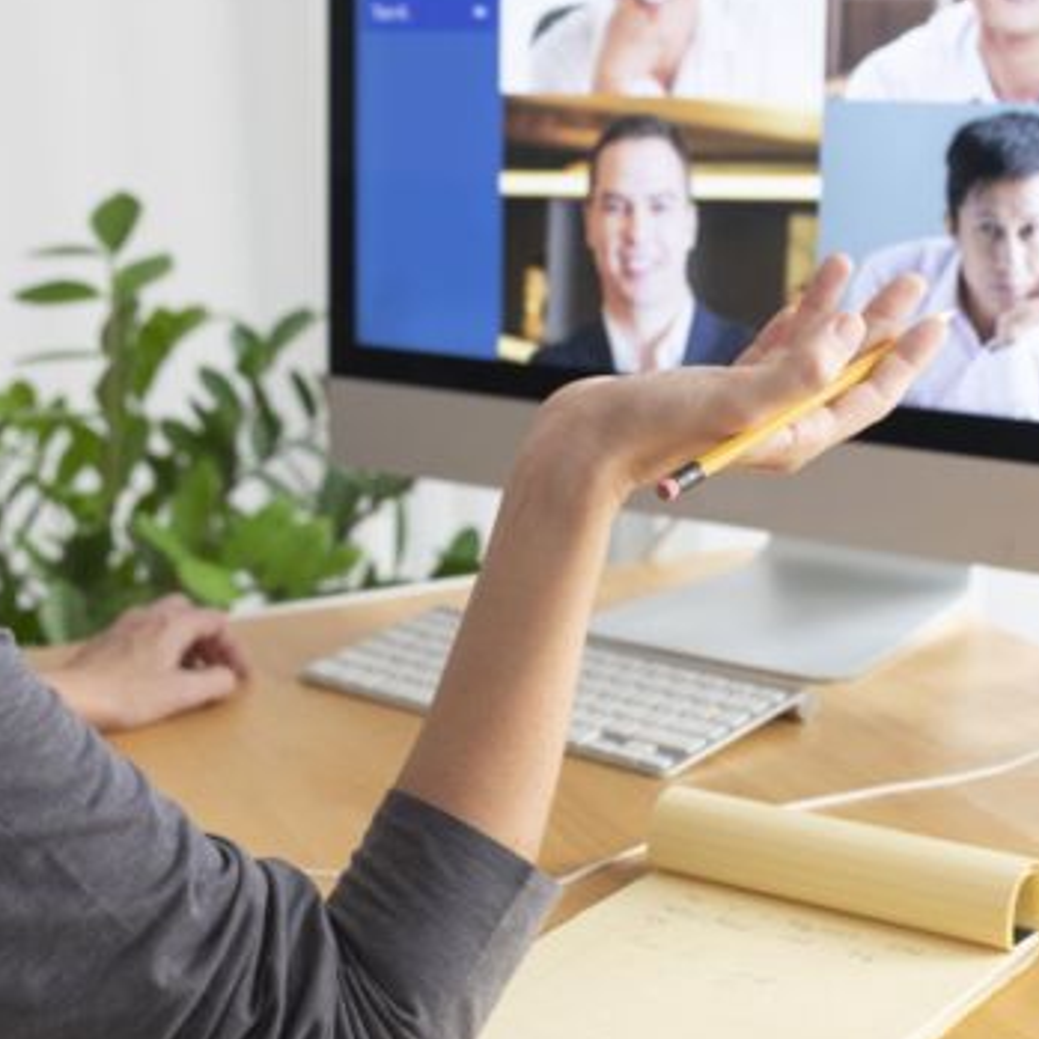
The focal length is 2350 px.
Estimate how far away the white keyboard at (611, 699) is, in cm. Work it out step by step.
Edge pixels: (301, 671), (804, 699)
Real size ≈ 26.9 cm
Size in pixels = √((804 − 301)² + (699 − 671)²) = 504 px
Depth = focal length × real size / size in pixels = 2350 × 26.9 / 504 = 125.4 cm
